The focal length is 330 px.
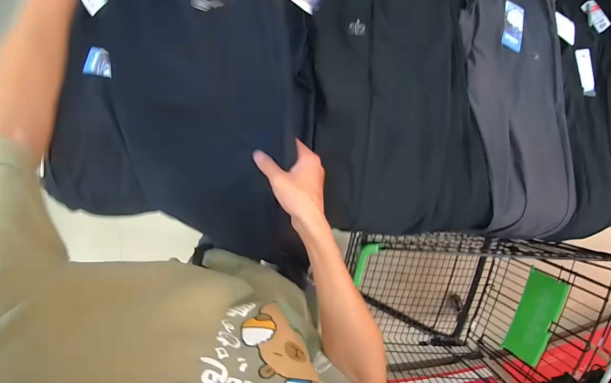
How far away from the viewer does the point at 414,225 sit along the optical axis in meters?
0.476

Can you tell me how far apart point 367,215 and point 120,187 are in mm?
377

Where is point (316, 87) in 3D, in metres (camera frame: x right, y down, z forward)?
(0.020, -0.163, 0.507)

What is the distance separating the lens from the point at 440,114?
47.4 centimetres

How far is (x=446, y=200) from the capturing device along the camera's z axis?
46.6cm

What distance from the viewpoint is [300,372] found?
0.983 ft

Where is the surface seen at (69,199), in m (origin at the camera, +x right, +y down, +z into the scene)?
(-0.391, 0.014, 0.452)

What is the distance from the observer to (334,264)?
393 millimetres

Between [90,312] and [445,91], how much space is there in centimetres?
54.2

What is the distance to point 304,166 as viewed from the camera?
41.6 centimetres

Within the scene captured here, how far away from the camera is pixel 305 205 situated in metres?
0.399

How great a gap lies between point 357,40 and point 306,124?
0.554ft

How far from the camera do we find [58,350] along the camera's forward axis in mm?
143

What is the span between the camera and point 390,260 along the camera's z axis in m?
0.918

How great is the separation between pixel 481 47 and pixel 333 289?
494 millimetres

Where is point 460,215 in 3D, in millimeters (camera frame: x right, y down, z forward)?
(245, 36, 478)
